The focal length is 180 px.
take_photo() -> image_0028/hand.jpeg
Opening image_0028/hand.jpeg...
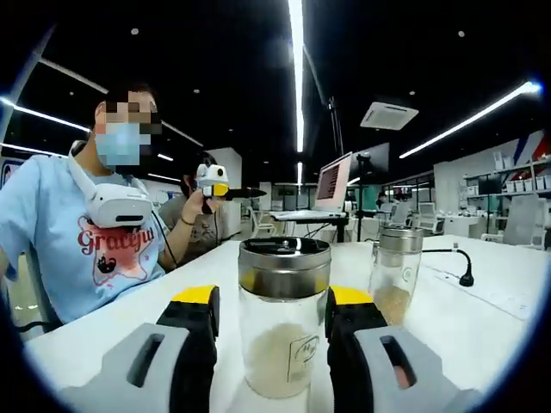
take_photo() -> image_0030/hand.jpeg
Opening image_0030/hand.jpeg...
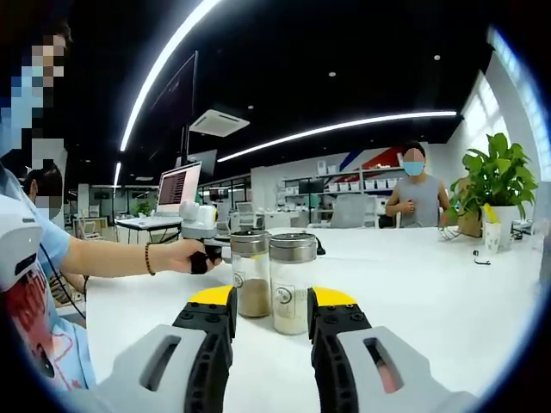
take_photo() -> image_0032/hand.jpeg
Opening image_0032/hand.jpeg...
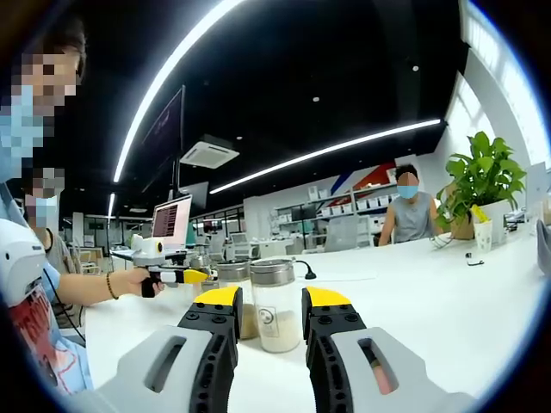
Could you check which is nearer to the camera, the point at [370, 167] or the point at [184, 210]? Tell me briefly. Pretty sure it's the point at [184, 210].
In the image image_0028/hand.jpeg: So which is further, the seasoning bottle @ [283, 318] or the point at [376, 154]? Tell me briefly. The point at [376, 154] is further.
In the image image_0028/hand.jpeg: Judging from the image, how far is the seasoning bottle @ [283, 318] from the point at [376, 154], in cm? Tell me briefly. Around 206.4 cm, point to point.
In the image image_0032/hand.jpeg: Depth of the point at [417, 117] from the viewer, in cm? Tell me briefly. Close to 259.3 cm.
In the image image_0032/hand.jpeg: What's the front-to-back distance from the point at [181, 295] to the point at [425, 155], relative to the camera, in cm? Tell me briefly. About 328.0 cm further away.
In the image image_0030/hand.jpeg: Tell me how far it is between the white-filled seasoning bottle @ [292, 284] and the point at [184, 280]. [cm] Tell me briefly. About 29.2 cm apart.
